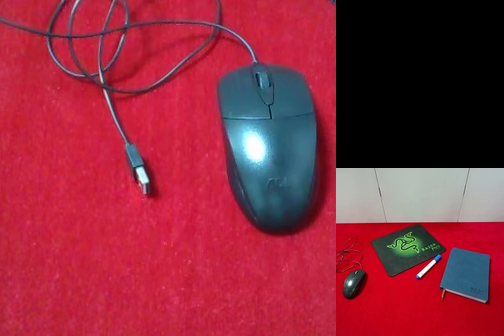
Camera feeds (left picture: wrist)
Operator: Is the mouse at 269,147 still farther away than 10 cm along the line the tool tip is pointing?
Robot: yes
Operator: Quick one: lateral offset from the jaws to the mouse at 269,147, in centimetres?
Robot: right: 5.0
